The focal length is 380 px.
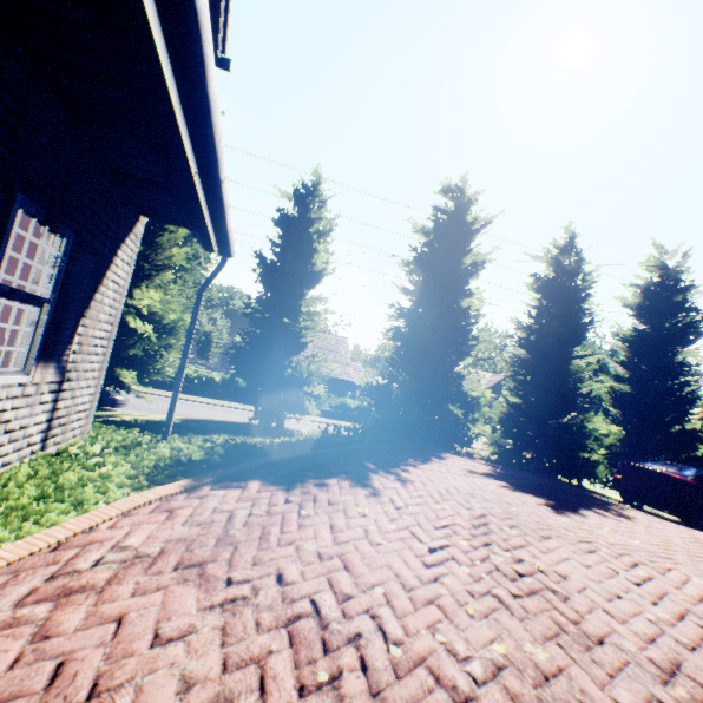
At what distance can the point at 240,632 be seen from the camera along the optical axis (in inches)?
87.9

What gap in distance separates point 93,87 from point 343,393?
32.0 meters

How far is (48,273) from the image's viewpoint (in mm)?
3852

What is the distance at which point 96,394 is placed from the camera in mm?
5657

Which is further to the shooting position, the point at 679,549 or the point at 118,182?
the point at 679,549

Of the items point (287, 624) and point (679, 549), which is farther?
point (679, 549)

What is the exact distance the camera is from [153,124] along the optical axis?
3.32 m

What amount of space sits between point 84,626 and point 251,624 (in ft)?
2.92

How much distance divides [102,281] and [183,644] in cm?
448

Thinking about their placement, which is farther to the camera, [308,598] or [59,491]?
[59,491]

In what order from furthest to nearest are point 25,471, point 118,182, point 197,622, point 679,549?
point 679,549 > point 118,182 > point 25,471 > point 197,622

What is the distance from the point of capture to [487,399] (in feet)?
41.9

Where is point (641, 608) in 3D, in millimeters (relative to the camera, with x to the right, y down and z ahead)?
(2531, 2237, 3370)

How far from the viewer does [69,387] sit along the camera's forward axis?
4.71 metres

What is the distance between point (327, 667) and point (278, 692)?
0.31m

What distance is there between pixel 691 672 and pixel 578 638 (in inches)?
27.2

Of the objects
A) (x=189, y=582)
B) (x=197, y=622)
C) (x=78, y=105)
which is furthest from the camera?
(x=78, y=105)

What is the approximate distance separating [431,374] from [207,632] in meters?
12.3

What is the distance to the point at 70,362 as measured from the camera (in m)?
4.58

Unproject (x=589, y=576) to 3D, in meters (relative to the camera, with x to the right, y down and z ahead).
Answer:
(2.36, 2.23, 3.82)

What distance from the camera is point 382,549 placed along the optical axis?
3604 mm

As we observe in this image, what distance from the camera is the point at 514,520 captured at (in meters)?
5.10

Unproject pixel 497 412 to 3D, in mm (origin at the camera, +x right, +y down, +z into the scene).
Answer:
(6337, 2623, 16499)
